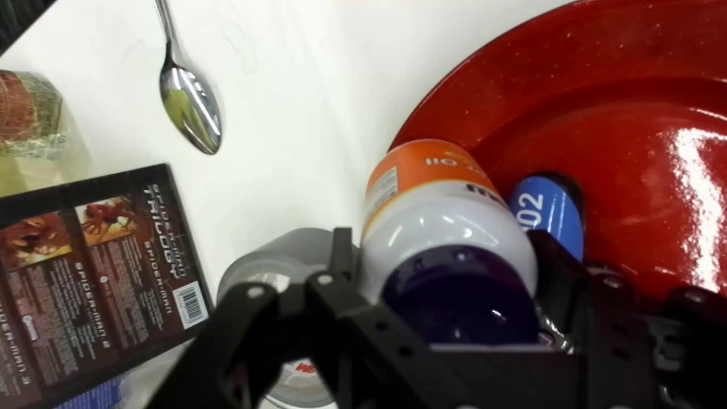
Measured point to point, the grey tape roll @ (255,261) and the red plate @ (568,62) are nineteen centimetres apart.
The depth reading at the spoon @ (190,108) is thirty centimetres.
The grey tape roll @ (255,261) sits twenty-four centimetres from the camera.
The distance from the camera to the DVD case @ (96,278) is twenty-nine centimetres.
